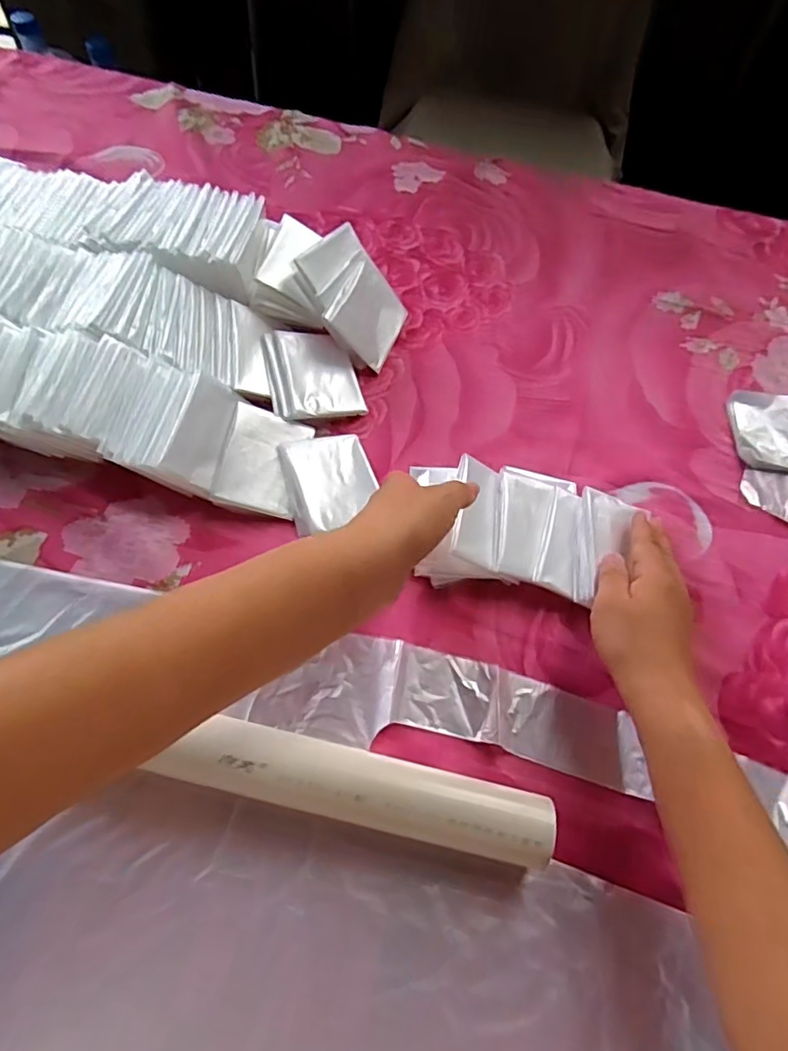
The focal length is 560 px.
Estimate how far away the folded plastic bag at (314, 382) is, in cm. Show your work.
Edges: (267, 376), (357, 377)
Actual size ≈ 7.8 cm
Size in pixels = √((357 - 267)² + (377 - 376)²) = 90 px
Distance = focal length × actual size / size in pixels = 560 × 7.8 / 90 = 48.5 cm
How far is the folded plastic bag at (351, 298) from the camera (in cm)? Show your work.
Edges: (302, 252), (380, 371)
Actual size ≈ 12.9 cm
Size in pixels = √((380 - 302)² + (371 - 252)²) = 142 px
Distance = focal length × actual size / size in pixels = 560 × 12.9 / 142 = 50.9 cm
